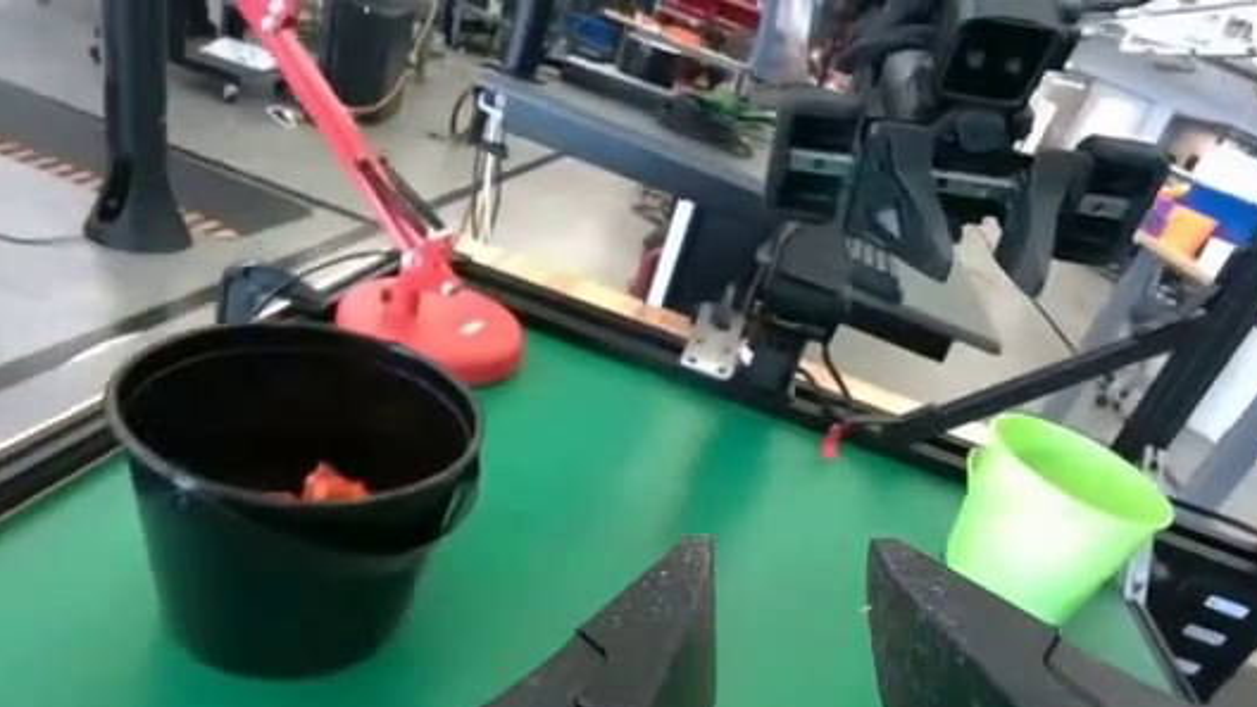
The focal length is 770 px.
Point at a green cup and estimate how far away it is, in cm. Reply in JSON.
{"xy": [1065, 510], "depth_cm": 53.0}
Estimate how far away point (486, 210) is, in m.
1.192
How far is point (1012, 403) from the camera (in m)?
0.725
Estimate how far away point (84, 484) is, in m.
0.403
